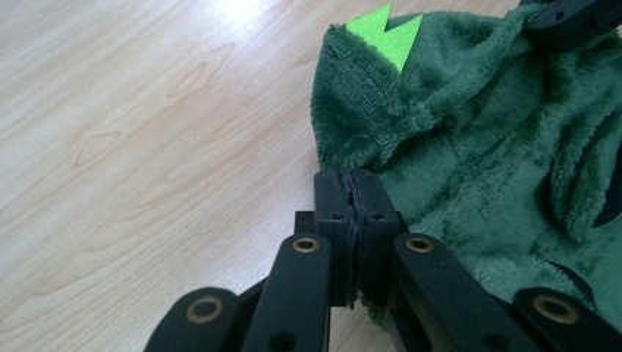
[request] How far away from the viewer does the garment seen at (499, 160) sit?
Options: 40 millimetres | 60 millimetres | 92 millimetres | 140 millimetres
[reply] 140 millimetres
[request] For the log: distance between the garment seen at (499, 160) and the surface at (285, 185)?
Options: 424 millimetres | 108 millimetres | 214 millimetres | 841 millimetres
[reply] 108 millimetres
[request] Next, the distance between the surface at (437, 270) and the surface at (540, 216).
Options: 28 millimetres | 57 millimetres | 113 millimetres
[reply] 113 millimetres
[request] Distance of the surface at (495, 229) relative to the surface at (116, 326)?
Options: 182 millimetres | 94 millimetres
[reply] 182 millimetres
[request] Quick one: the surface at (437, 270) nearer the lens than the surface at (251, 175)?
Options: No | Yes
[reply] Yes
